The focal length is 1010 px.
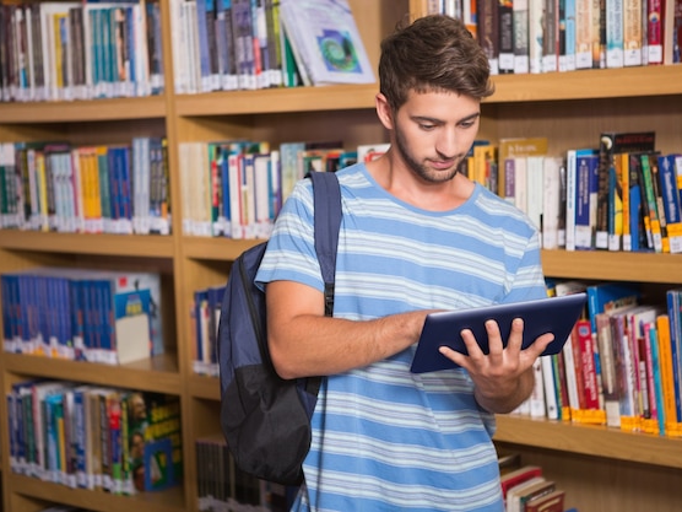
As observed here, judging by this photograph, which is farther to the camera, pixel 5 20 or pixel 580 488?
pixel 5 20

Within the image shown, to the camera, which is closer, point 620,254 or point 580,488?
point 620,254

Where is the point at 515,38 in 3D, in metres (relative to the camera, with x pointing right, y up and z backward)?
(0.42, 0.53, -2.46)

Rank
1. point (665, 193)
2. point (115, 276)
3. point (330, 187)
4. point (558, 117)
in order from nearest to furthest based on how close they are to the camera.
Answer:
1. point (330, 187)
2. point (665, 193)
3. point (558, 117)
4. point (115, 276)

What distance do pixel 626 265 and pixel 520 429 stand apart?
488 mm

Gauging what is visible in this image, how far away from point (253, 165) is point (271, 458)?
4.27 feet

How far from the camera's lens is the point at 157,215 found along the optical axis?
3170 millimetres

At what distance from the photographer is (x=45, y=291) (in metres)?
3.48

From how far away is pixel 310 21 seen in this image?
2798 mm

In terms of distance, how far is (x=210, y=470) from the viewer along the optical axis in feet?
10.1

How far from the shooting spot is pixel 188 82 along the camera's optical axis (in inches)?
120

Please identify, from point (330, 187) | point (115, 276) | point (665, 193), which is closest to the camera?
point (330, 187)

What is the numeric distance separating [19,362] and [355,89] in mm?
1685

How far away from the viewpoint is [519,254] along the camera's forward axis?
1.80 meters

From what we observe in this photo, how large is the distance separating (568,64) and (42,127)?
2143 mm

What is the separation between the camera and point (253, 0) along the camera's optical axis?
2.87 meters

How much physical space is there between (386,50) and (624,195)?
0.86 meters

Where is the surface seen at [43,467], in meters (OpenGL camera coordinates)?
(-1.05, -0.74, -3.54)

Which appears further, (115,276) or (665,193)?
(115,276)

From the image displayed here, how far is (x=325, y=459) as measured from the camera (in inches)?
68.7

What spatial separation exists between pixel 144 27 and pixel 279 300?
169 centimetres

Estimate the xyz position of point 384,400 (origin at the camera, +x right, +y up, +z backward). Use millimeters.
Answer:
(75, -249, -1734)

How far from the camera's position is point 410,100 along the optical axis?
5.58 feet
